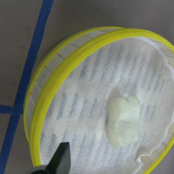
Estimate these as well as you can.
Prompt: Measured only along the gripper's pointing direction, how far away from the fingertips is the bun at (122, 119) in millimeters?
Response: 99 millimetres

